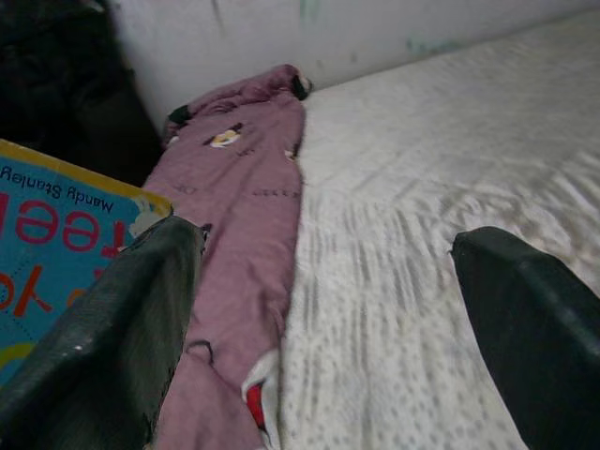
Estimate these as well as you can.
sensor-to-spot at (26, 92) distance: 37.5 in
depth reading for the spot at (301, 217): 28.6 in
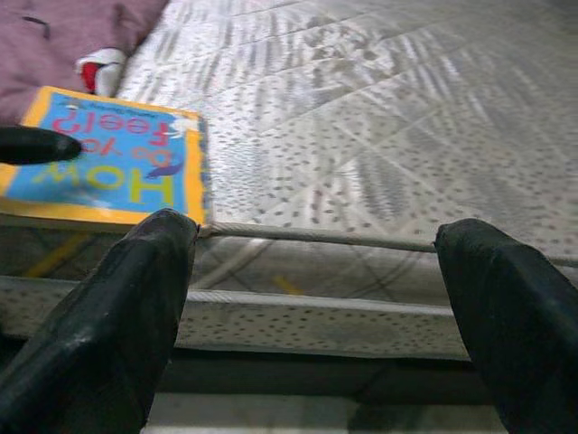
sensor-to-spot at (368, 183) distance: 15.6 in
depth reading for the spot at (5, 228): 11.4 in
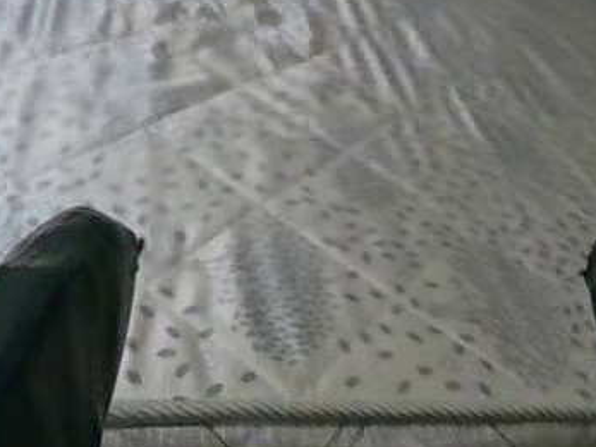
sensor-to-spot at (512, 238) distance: 18.4 in
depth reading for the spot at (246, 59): 21.6 in
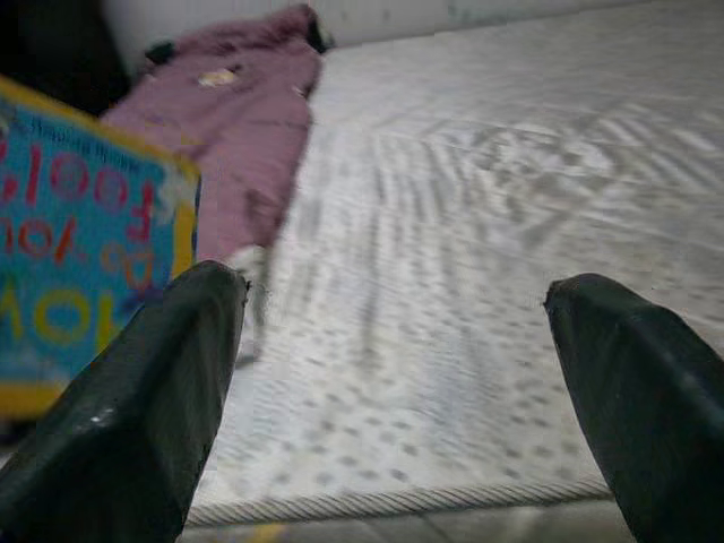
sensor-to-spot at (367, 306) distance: 15.5 in
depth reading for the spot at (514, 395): 11.8 in
